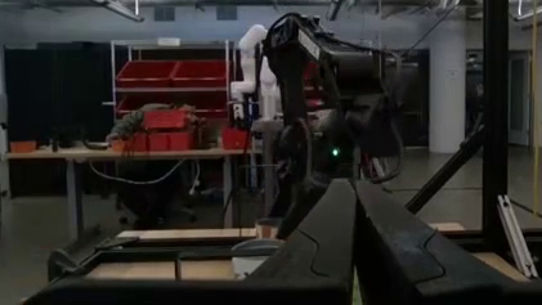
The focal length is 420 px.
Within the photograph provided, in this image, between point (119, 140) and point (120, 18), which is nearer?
point (119, 140)

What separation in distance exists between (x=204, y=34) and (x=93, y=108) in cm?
147.9

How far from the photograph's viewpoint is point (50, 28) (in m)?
5.00

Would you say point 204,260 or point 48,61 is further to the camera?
point 48,61

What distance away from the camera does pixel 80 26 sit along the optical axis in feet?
16.43

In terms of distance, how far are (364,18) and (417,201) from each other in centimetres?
434.7

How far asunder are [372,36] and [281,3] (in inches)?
44.47

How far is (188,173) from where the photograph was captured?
3387 millimetres

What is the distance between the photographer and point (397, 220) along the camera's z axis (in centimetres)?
7.8

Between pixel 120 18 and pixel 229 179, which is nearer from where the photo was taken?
pixel 229 179

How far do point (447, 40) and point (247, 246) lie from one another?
14.940 feet

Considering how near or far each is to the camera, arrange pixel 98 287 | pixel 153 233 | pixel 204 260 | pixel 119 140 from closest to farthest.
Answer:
1. pixel 98 287
2. pixel 204 260
3. pixel 153 233
4. pixel 119 140

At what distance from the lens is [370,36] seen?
4704 millimetres

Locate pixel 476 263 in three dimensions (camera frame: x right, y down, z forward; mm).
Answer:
(32, 17, 61)

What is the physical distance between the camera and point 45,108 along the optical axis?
433.4 centimetres

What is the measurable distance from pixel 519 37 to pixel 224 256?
15.425 feet

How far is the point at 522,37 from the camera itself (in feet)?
13.94

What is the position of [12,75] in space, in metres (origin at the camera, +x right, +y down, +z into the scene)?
(-2.548, -0.775, 4.417)

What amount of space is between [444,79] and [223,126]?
276.5cm

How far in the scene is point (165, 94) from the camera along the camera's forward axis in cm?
385.4

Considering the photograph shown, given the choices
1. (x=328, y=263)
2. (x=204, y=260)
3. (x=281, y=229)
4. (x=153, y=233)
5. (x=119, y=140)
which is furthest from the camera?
(x=119, y=140)

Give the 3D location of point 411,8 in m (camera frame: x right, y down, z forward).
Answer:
(1.650, -1.697, 4.666)

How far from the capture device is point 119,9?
4843mm
